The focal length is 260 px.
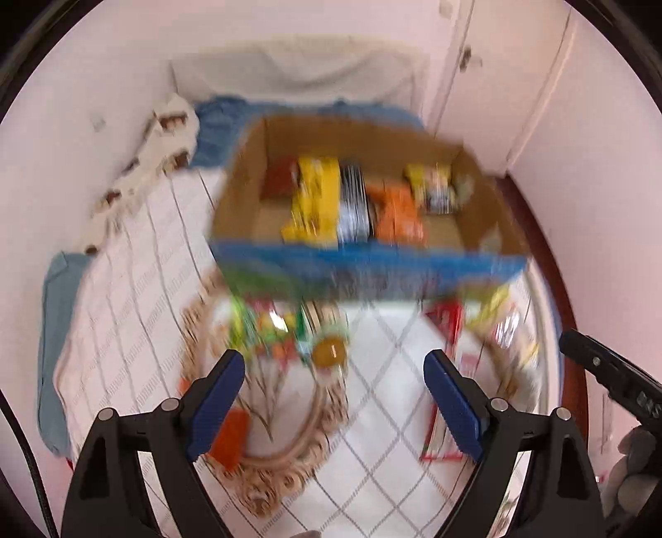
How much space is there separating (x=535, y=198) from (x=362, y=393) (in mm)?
2121

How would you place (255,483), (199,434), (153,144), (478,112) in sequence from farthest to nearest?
1. (478,112)
2. (153,144)
3. (255,483)
4. (199,434)

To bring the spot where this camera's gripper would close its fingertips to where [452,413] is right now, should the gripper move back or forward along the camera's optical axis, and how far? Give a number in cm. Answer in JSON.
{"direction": "back", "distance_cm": 5.4}

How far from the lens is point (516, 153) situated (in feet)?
4.984

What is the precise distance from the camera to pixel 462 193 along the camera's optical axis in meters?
0.358

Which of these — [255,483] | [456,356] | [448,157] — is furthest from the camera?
[448,157]

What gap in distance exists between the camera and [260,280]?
0.769 ft

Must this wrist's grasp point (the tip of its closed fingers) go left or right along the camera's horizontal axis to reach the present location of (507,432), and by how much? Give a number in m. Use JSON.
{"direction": "right", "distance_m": 0.052}

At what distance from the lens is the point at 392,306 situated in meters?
0.296

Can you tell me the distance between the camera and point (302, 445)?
239mm

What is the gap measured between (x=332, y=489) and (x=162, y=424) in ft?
0.850

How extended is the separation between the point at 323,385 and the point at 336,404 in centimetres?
2.6

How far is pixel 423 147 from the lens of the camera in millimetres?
351

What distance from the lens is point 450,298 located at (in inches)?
10.99

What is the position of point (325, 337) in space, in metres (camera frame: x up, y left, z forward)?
(-0.064, 0.008, 0.282)

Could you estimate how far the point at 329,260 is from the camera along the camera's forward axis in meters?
0.204

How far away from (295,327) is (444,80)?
1.753m

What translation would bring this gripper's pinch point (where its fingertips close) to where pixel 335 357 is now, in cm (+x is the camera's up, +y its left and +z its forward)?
(-4.8, -0.3, 13.6)

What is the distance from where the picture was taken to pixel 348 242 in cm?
32.0

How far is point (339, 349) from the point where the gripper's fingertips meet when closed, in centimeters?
14.6

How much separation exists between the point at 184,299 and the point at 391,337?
262 millimetres

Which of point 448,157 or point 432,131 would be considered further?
point 432,131

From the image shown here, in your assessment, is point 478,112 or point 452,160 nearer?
point 452,160

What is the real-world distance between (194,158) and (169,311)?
3.306 ft

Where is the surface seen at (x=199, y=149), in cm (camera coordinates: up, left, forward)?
(63.0, 64.4, 98.1)

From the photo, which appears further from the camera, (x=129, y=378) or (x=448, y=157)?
(x=448, y=157)

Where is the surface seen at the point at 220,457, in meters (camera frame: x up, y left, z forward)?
(-0.192, 0.122, 0.207)
